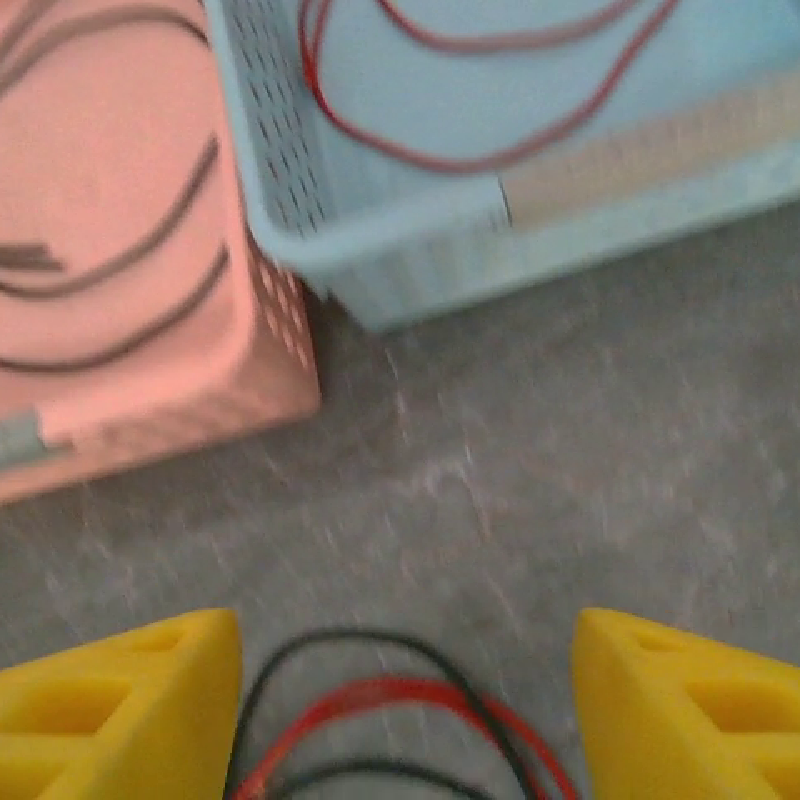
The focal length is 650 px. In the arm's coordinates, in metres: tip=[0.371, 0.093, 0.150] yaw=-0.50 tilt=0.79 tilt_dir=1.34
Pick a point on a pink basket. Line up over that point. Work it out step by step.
Pink basket: at (77, 162)
Spot straight below the gripper: (510, 616)
Gap right in the image ≈ -0.191 m
Gap up in the image ≈ 0.201 m
Image right, in the arm's axes = (cos(yaw), sin(yaw)) = (cos(-0.50), sin(-0.50)) = (0.878, -0.479)
Image up, in the arm's axes = (-sin(yaw), cos(yaw)) = (0.479, 0.878)
Move = gap right × image right + gap up × image up = -0.191 × (0.878, -0.479) + 0.201 × (0.479, 0.878) = (-0.071, 0.268) m
Goal = tip + move = (0.371, 0.093) + (-0.071, 0.268) = (0.300, 0.361) m
Distance to move = √((-0.071)² + 0.268²) = 0.277 m
Already lined up (within 0.02 m)? 0.277 ≥ 0.02, so no
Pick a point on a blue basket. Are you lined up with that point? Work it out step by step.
Blue basket: at (759, 104)
Spot straight below the gripper: (510, 616)
Gap right in the image ≈ 0.074 m
Gap up in the image ≈ 0.115 m
Image right, in the arm's axes = (cos(yaw), sin(yaw)) = (cos(-0.50), sin(-0.50)) = (0.878, -0.479)
Image up, in the arm's axes = (-sin(yaw), cos(yaw)) = (0.479, 0.878)
Move = gap right × image right + gap up × image up = 0.074 × (0.878, -0.479) + 0.115 × (0.479, 0.878) = (0.120, 0.066) m
Goal = tip + move = (0.371, 0.093) + (0.120, 0.066) = (0.491, 0.159) m
Distance to move = √(0.120² + 0.066²) = 0.137 m
Lined up (within 0.02 m)? 0.137 ≥ 0.02, so no
